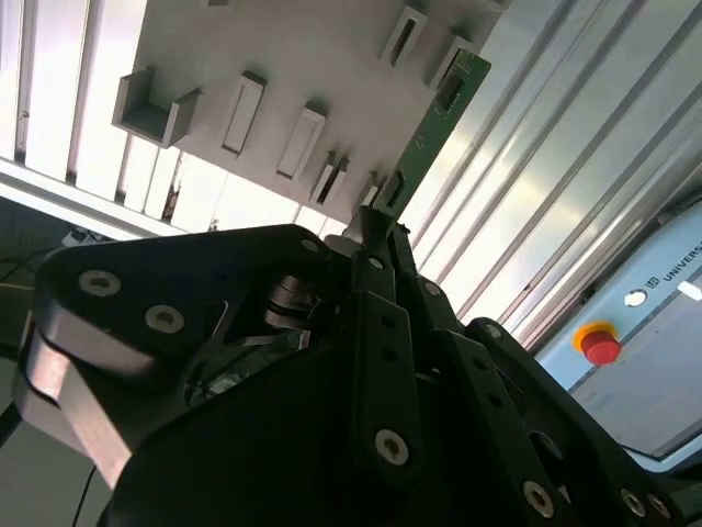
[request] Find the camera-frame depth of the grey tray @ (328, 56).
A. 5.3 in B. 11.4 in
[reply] B
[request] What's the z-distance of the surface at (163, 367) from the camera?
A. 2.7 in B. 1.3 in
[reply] A
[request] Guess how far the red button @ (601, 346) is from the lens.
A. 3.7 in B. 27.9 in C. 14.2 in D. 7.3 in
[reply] C
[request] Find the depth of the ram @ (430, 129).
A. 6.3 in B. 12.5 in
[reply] A
